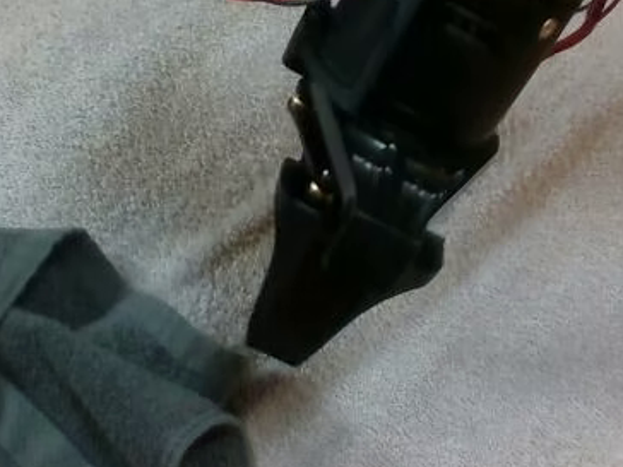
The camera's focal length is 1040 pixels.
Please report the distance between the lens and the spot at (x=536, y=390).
It's about 0.409 m away.

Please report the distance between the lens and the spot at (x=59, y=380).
It's about 0.345 m away.

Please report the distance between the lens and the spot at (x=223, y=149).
It's about 0.425 m away.

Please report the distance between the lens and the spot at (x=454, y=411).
It's about 0.396 m away.

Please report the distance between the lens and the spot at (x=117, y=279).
It's about 0.384 m away.

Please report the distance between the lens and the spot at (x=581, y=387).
It's about 0.416 m away.

